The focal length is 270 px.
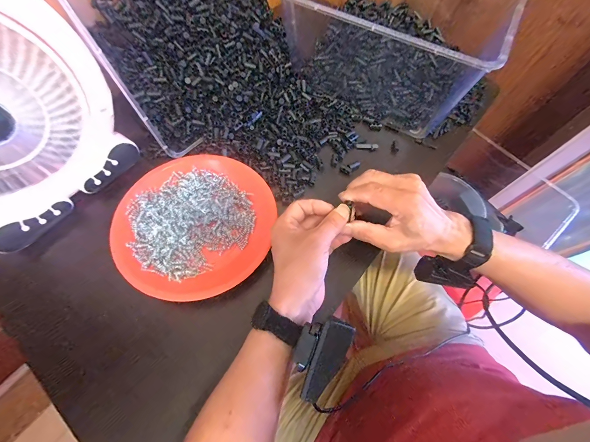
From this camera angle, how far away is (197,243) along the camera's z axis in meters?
0.34

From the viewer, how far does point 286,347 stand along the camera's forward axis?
0.797ft

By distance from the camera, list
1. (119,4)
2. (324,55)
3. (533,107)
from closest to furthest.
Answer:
(119,4), (324,55), (533,107)

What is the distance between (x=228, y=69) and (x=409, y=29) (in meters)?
0.35

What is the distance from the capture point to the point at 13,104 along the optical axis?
26.1 centimetres

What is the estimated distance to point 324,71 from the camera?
1.566 ft

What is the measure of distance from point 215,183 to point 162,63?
0.19 metres

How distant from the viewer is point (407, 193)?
274mm

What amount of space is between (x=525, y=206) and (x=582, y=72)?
0.31 m

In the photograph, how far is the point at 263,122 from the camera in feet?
1.36

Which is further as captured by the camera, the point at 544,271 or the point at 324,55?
the point at 324,55

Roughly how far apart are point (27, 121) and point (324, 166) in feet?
1.13

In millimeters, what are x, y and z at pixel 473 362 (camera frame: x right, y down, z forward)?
(272, 215, 405)

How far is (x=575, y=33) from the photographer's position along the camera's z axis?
1.610 ft

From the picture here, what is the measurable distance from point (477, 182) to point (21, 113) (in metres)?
0.90

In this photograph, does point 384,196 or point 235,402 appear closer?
point 235,402

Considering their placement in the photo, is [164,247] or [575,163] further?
[575,163]

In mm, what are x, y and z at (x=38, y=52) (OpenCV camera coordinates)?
(-249, -164, 258)

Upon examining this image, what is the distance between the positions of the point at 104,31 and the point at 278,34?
9.72 inches

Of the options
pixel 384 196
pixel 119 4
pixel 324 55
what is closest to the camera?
pixel 384 196

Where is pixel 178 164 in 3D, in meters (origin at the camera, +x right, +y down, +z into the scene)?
(-0.162, -0.078, 0.369)

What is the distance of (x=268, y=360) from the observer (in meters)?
0.24

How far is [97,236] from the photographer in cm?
38.0
